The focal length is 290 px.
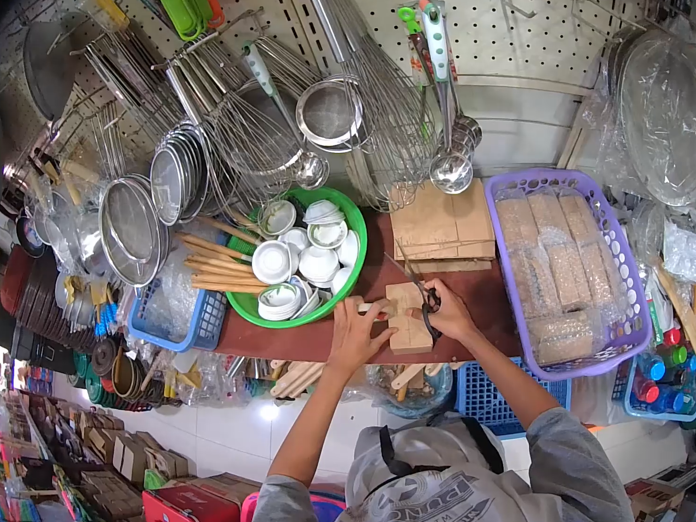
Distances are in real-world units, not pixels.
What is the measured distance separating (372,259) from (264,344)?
0.343 metres

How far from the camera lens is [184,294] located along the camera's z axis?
2.439 ft

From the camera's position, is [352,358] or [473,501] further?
[352,358]

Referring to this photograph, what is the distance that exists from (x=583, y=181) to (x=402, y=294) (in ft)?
1.791

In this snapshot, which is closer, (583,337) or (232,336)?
(583,337)

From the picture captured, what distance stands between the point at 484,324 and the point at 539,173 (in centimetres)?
39.2

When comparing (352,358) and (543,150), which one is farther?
(543,150)

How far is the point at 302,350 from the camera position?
654 mm

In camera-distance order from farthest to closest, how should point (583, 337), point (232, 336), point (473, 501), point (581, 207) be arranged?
point (232, 336)
point (581, 207)
point (583, 337)
point (473, 501)

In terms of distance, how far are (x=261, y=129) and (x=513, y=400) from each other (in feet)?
1.975

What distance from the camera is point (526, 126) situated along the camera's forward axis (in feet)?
1.674

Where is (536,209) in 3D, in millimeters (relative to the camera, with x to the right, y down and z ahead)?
(426, -122, 549)

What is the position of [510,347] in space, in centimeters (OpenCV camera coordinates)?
(35.1, 18.6, 53.8)

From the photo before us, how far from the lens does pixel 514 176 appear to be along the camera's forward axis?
58.6 cm

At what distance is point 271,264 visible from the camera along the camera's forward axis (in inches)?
22.93

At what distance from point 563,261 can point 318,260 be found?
520 mm

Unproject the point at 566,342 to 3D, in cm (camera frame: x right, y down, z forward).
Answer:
(40.2, 14.9, 40.8)

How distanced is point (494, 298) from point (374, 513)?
1.724 feet

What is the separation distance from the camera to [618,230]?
42.4cm

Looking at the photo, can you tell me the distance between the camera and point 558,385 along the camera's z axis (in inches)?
29.86

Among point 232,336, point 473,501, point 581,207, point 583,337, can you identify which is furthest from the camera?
point 232,336

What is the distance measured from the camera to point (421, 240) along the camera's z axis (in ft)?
1.831

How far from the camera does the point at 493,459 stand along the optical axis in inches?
13.45
